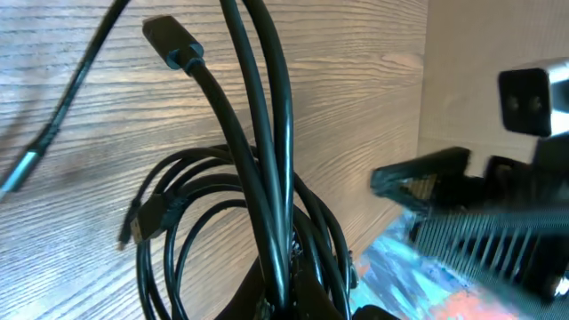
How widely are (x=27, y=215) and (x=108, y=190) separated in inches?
2.10

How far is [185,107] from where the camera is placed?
28.2 centimetres

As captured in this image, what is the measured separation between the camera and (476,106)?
0.711m

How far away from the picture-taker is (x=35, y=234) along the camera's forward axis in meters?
0.211

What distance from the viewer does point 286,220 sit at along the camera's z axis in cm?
6.7

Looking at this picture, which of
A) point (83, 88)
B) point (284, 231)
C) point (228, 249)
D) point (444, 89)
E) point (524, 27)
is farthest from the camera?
point (444, 89)

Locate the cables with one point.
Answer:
[266, 178]

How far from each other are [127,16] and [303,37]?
0.746 feet

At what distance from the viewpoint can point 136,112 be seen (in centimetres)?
24.9

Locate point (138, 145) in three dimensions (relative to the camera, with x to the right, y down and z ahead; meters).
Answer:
(-0.131, -0.013, 0.255)

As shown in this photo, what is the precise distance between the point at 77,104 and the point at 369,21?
1.560ft

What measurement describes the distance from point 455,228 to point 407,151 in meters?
0.685

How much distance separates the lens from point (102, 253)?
0.813 ft

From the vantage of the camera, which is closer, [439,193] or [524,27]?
[439,193]

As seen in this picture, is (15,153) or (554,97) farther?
(15,153)

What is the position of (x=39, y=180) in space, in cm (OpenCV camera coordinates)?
(-17.9, 1.5, 20.8)

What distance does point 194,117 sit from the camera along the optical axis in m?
0.292

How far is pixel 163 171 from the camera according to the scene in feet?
0.904
